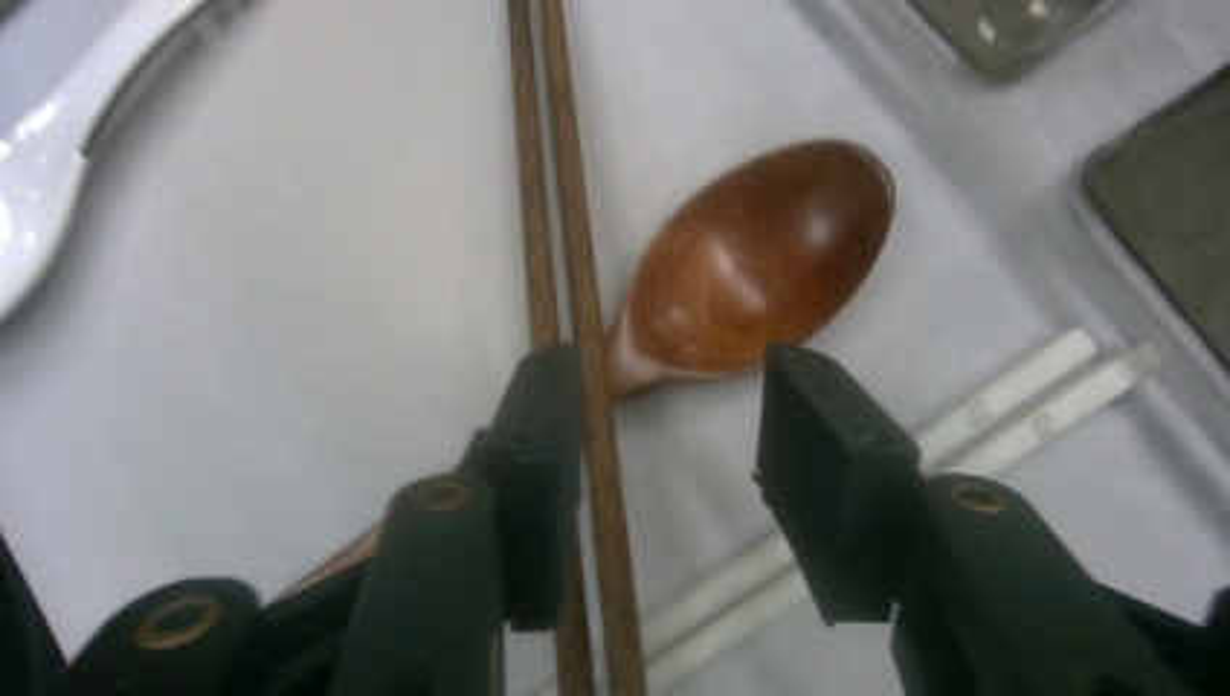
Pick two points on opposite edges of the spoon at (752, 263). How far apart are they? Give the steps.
Actual span ≈ 7.0 cm
Edge pixels: (607, 346), (891, 184)
Span in the image = √((891 − 607)² + (346 − 184)²) = 327 px
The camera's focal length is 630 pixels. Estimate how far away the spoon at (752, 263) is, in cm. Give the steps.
Depth = focal length × actual span ÷ span in the image = 630 × 7.0 ÷ 327 = 13.5 cm
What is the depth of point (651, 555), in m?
0.14
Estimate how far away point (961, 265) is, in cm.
15.1
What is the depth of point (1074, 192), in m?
0.15
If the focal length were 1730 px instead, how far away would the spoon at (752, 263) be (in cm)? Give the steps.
Depth = focal length × actual span ÷ span in the image = 1730 × 7.0 ÷ 327 = 37.0 cm
